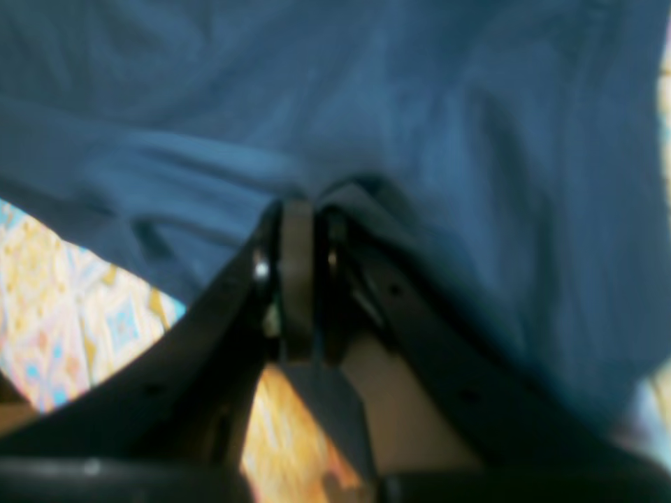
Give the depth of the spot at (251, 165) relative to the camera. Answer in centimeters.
17.2 cm

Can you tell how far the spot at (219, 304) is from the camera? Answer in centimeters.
7.8 cm

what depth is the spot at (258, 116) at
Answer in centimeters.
17.9 cm

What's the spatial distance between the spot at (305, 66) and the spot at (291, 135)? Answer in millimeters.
33 mm

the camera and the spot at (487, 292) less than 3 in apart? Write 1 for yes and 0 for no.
0

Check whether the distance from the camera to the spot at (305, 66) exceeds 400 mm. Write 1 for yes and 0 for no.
0

